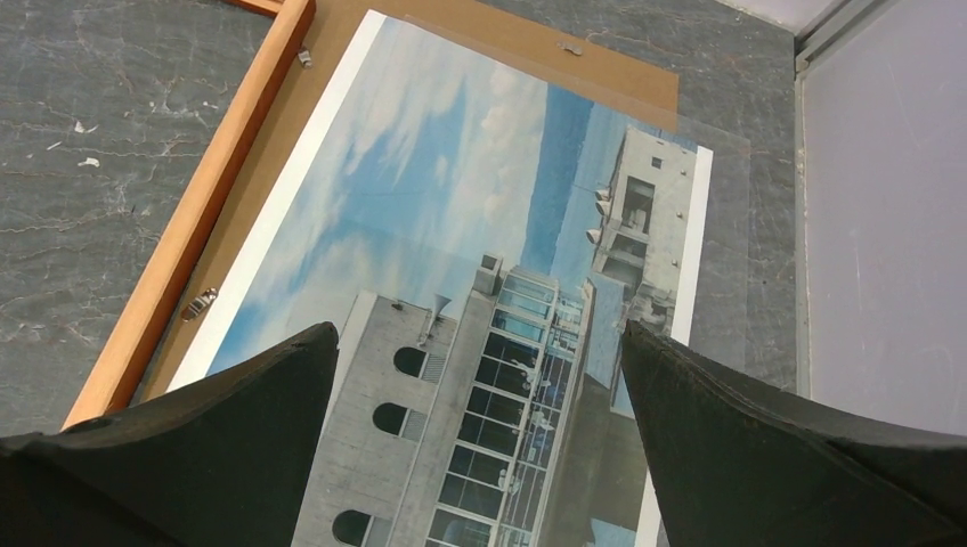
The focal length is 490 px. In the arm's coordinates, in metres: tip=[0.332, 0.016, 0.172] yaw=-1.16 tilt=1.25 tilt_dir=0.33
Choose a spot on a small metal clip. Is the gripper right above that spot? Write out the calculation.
Small metal clip: pixel (203, 301)
Where the gripper would land: (417, 394)
Offset right in the picture: about -0.125 m
Offset up in the picture: about 0.048 m
Picture right, in the arm's axes = (cos(yaw), sin(yaw)) = (cos(-1.16), sin(-1.16)) = (0.399, -0.917)
Picture up, in the arm's axes = (-sin(yaw), cos(yaw)) = (0.917, 0.399)
Move = offset right * picture right + offset up * picture up = -0.125 * (0.399, -0.917) + 0.048 * (0.917, 0.399) = (-0.006, 0.134) m
New position = tip + move = (0.332, 0.016) + (-0.006, 0.134) = (0.326, 0.150) m
Distance to move = sqrt((-0.006)^2 + 0.134^2) = 0.134 m
Lined up (within 0.02 m)? 0.134 >= 0.02, so no
